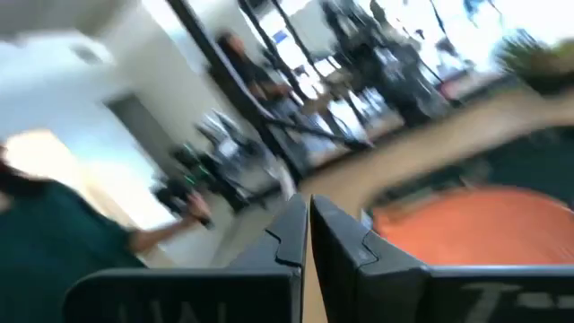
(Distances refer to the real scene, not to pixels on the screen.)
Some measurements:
Q1. Checking: how far is the point at (132,101) from the point at (72,122)? A rough figure will do.
A1. Best guess: 3 ft.

Q2. How far back from the lens is the point at (82,78)? A rough figure will do.
A2. 12 ft from the camera.

Q3. Determine whether the point at (529,114) or the point at (143,43) is closer to the camera.
A3. The point at (529,114) is in front.

Q4. Depth reading at the point at (376,198)? A rough figure will do.
A4. 2 ft or so.

Q5. From where this photo was taken, how far away is the point at (72,122)? A rough figure will do.
A5. About 11 ft.

Q6. Find the depth of the point at (132,101). A rough figure will do.
A6. Depth: 13 ft.

Q7. Depth estimate for the point at (478,117), please. A rough figure will do.
A7. Looks like 2 ft.

